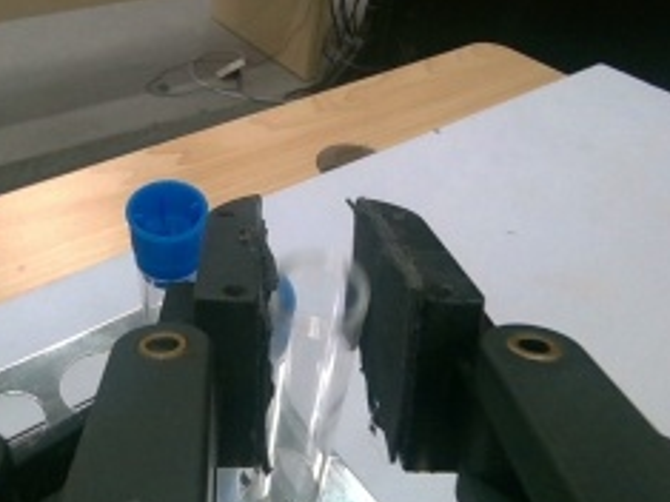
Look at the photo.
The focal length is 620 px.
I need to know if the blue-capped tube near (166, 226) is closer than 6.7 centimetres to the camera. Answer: No.
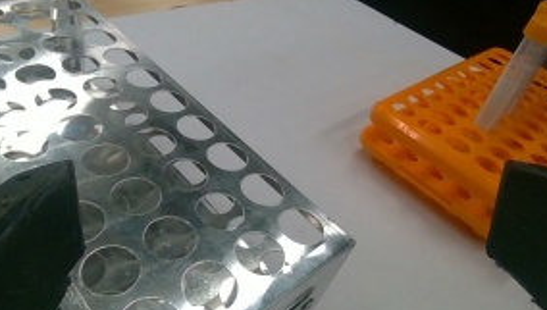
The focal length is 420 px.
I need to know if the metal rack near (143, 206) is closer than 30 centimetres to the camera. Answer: Yes.
